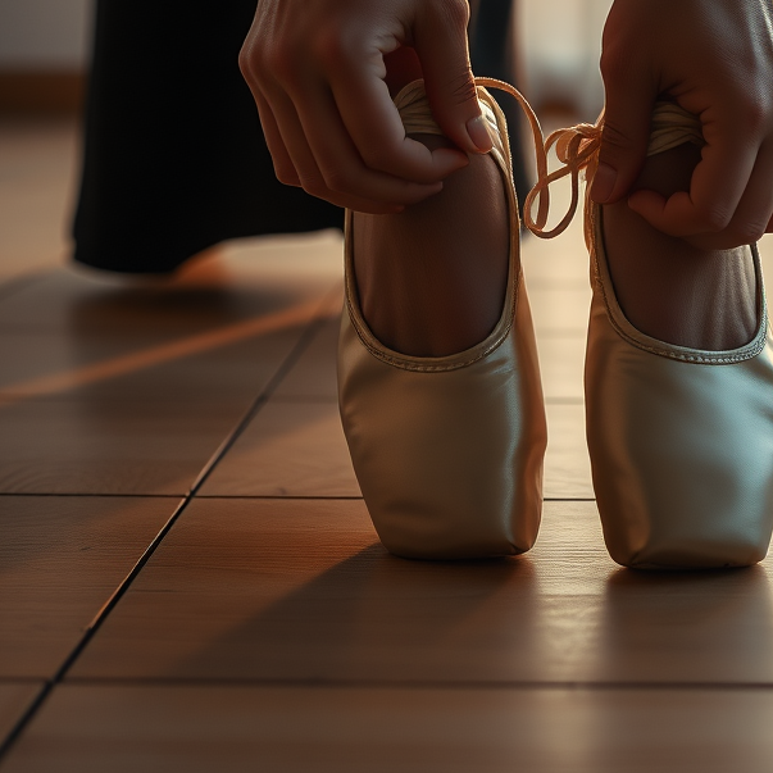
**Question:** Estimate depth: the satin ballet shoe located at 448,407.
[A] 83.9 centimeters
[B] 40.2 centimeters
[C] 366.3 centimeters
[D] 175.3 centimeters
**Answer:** [A]

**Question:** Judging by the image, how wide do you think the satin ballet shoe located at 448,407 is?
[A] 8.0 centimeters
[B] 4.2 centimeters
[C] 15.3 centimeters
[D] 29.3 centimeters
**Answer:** [A]

